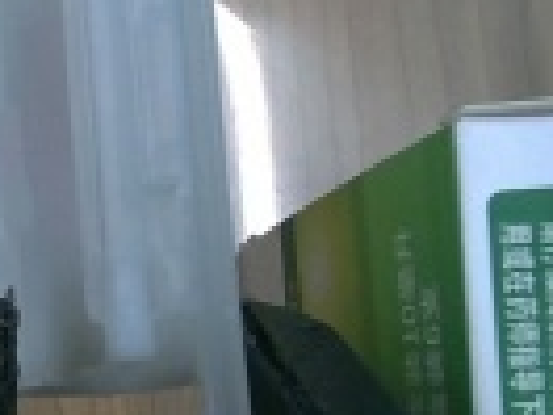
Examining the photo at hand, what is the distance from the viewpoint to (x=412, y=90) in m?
0.20

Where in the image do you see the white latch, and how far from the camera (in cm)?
[81, 85], 8.1 cm

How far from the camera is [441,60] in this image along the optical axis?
19.8cm

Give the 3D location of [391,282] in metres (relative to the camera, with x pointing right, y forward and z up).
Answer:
(0.011, 0.095, -0.008)

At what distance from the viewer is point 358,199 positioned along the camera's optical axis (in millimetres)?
116

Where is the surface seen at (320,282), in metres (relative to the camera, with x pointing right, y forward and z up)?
(0.005, 0.113, -0.009)

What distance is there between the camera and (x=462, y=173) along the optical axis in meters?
0.09

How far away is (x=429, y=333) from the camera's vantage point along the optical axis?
9.2cm

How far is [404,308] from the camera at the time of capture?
9.2 centimetres

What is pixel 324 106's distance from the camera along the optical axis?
0.628 ft

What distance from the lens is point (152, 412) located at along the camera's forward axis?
174mm
